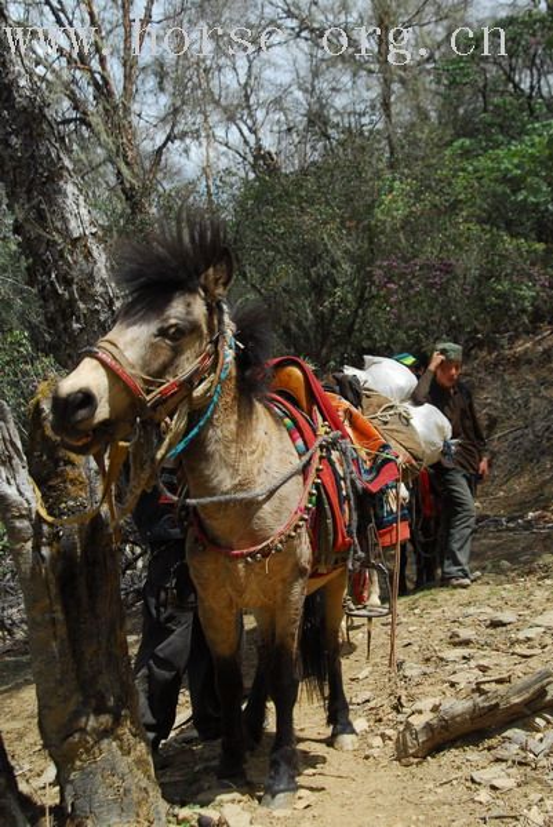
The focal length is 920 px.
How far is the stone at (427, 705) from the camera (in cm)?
461.9
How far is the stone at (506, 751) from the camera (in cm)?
390.0
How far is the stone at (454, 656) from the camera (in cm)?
545.1
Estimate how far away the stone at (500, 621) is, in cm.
596.5
